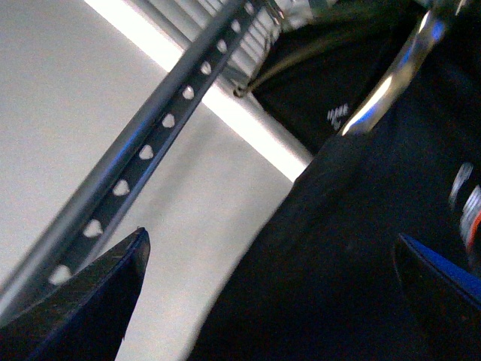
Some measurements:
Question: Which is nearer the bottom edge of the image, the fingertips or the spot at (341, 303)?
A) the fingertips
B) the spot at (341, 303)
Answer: B) the spot at (341, 303)

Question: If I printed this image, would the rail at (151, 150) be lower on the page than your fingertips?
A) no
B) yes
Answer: A) no

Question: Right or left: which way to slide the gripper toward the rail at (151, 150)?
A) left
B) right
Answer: A) left

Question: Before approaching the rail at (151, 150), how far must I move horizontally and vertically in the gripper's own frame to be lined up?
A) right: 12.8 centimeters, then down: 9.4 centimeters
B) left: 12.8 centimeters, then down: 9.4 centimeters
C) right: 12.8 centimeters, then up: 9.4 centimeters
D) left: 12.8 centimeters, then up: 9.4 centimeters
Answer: B) left: 12.8 centimeters, then down: 9.4 centimeters

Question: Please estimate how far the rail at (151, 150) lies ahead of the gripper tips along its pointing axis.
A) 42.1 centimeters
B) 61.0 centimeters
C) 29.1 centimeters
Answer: C) 29.1 centimeters

